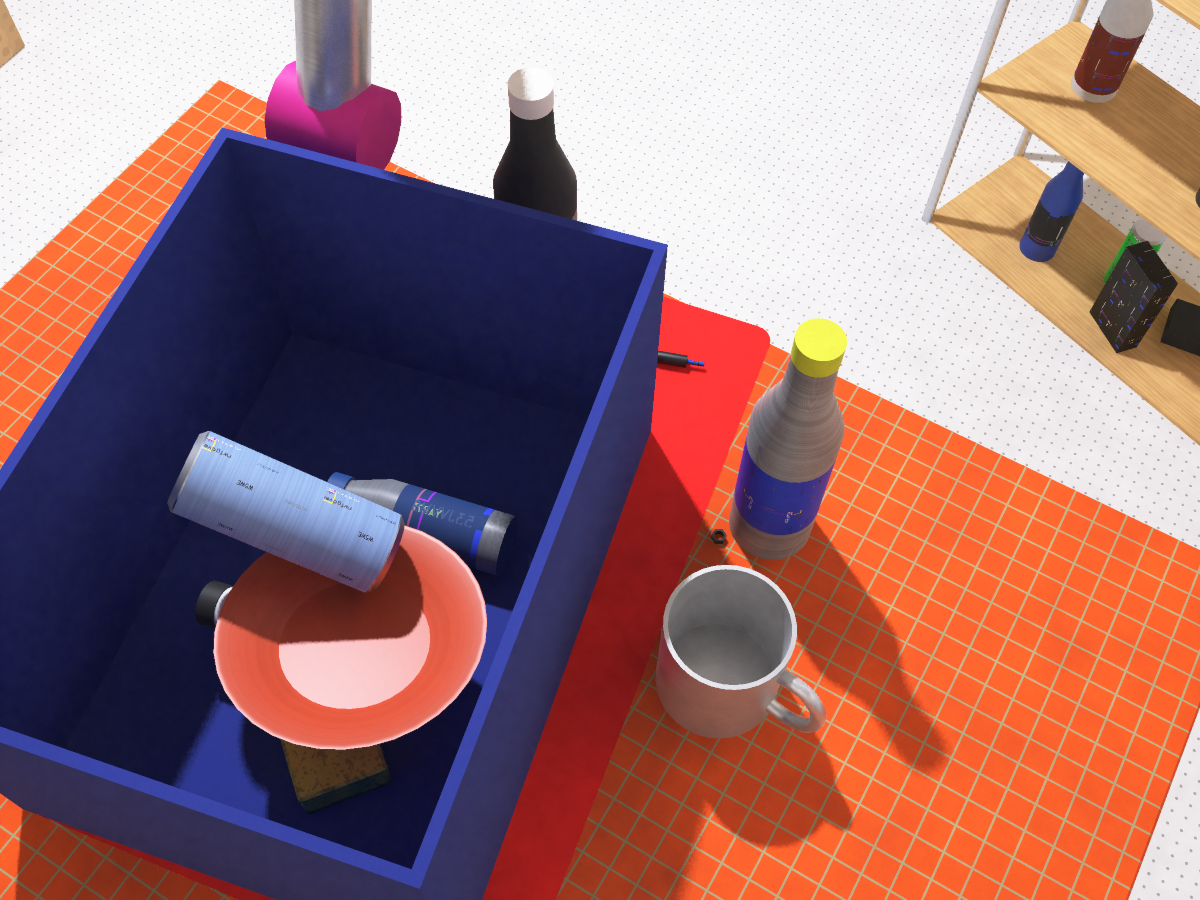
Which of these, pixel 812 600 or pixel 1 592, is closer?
pixel 1 592

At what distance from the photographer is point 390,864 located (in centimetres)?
60.0

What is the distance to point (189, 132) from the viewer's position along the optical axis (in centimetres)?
112.5

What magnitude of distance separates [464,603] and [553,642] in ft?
0.200

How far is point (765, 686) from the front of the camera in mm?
788

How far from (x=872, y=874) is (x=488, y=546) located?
327 mm

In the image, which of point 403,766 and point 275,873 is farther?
point 403,766

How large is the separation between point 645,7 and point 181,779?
1.956 metres

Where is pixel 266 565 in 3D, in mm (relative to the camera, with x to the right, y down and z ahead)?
(-210, 73, 811)

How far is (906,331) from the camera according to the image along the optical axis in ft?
6.804

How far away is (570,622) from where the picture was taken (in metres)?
0.840

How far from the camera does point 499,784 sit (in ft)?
2.427

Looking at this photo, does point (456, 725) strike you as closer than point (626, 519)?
Yes

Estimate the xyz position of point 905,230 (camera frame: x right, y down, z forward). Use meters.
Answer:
(0.516, -0.371, 2.179)

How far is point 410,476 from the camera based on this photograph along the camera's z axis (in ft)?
3.121

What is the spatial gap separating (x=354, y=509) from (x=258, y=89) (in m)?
1.754

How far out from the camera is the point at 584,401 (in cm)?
95.9
